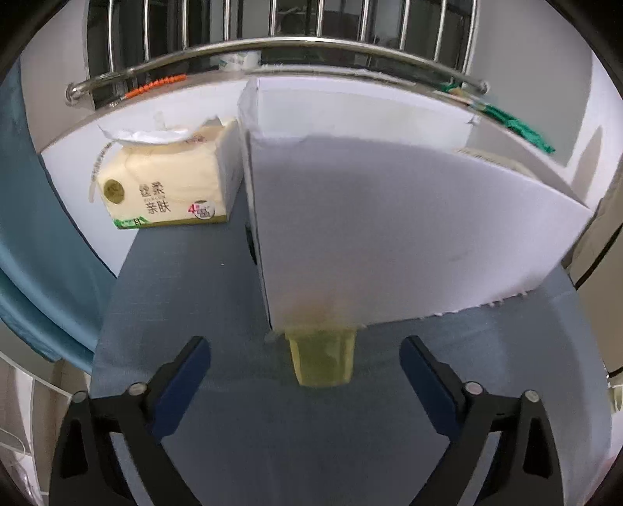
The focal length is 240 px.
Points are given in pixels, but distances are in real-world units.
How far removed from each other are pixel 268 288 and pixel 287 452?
0.286ft

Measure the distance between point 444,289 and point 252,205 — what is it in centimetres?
11.6

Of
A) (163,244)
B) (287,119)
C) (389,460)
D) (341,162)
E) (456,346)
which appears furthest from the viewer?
(287,119)

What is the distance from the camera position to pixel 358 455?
9.7cm

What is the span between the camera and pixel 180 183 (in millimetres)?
164

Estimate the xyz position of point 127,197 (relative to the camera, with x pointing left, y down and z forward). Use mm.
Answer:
(163, -65, 164)

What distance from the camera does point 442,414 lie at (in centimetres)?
6.5

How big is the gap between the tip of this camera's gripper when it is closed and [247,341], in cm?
3.7

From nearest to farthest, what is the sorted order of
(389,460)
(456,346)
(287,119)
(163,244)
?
(389,460) → (456,346) → (163,244) → (287,119)

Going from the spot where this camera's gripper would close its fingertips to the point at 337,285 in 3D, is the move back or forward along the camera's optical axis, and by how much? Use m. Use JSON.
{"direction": "back", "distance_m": 0.022}

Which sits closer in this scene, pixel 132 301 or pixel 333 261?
pixel 333 261

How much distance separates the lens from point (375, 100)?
7.98 inches

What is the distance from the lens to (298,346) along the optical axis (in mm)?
121

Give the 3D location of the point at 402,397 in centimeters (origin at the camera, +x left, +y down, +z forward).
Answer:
(-5.6, 7.6, 11.8)

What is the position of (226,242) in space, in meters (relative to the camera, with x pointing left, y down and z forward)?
(0.066, -0.022, 0.188)

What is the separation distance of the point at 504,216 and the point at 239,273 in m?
0.169

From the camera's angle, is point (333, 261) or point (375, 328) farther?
point (375, 328)

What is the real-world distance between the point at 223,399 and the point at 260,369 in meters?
0.028

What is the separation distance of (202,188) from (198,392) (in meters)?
0.150

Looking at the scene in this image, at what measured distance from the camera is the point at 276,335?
0.464 ft

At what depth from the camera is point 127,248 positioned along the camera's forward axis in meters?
0.364

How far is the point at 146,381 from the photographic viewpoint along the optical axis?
112mm

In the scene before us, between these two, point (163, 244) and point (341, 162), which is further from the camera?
point (163, 244)

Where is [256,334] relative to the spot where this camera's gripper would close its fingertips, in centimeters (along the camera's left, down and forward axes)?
(3.1, 0.5, 1.0)

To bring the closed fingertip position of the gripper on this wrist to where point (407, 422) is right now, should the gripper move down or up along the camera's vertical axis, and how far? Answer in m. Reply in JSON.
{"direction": "down", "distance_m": 0.053}

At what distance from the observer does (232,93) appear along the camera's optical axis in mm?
212

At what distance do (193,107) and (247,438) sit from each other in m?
0.323
